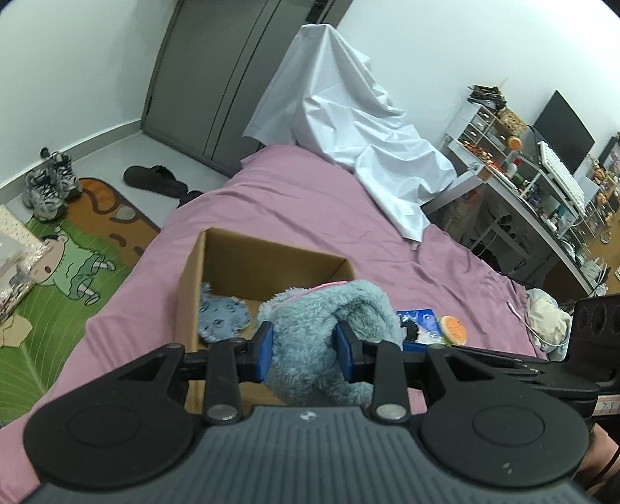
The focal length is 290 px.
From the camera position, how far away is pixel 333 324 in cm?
14.4

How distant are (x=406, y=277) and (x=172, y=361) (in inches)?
19.35

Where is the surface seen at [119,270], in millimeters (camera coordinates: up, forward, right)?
(-36, 764, -582)

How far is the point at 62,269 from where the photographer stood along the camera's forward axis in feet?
2.121

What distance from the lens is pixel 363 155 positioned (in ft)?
2.527

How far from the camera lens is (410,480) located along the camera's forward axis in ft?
0.129

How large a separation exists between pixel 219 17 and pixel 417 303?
140.5 centimetres

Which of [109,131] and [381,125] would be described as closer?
[381,125]

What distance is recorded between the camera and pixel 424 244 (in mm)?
643

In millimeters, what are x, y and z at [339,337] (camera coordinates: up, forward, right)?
(-37, 132, 15)

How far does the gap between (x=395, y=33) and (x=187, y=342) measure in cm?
125.4

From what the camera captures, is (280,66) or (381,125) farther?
(381,125)

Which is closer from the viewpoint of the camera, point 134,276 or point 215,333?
point 215,333

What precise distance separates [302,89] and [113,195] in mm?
826

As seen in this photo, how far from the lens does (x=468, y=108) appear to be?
35.31 inches

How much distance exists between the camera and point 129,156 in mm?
1149

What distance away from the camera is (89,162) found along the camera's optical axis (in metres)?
0.987

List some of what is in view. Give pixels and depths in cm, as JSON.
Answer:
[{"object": "burger toy", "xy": [453, 328], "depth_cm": 41.9}, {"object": "cluttered desk", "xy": [522, 186], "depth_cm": 91.0}, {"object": "white sheet", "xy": [348, 116], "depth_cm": 82.2}, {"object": "pink sheet", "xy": [310, 202], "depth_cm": 55.4}, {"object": "blue packet", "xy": [420, 321], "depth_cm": 40.8}, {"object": "small blue-grey plush", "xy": [223, 316], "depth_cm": 27.6}]
